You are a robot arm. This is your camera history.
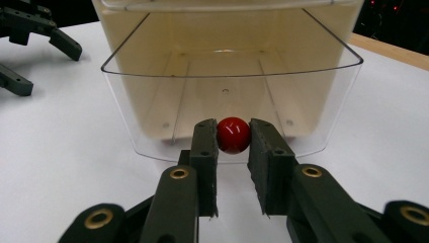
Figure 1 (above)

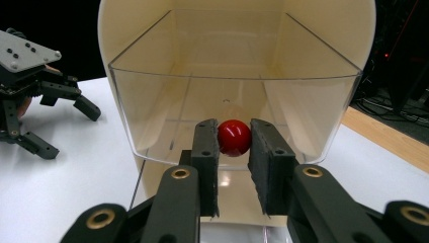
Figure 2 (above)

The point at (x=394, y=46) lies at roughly 66.0 inches from the camera.
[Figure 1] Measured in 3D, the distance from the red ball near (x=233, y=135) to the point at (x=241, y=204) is 2.5 inches.
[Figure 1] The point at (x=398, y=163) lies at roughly 6.3 inches from the camera.
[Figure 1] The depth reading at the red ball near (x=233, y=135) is 3.8 inches.
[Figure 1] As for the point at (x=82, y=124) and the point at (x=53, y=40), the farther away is the point at (x=53, y=40).
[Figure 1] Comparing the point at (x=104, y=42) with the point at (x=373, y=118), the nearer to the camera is the point at (x=373, y=118).
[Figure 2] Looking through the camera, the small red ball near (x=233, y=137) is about 3.6 inches away.
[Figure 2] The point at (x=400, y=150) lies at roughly 13.0 inches from the camera.
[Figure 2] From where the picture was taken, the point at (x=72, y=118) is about 13.8 inches away.
